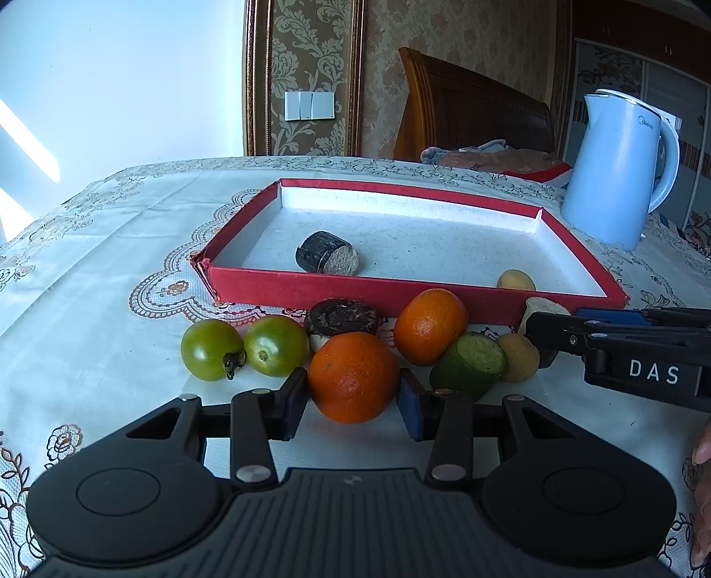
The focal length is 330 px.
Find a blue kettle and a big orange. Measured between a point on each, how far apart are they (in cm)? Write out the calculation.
Blue kettle: at (611, 197), depth ≈ 35.7 cm
Big orange: at (354, 370), depth ≈ 13.1 cm
Gap in the image plane ≈ 41.3 cm
Depth gap = 35.7 − 13.1 = 22.6 cm
Total distance = √(gap in the image plane² + depth gap²) = √(41.3² + 22.6²) = 47.1 cm
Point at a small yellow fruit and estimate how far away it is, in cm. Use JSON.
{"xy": [522, 354], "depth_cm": 16.5}
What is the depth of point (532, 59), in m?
1.645
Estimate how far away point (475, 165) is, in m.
1.036
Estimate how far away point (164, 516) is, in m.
0.042
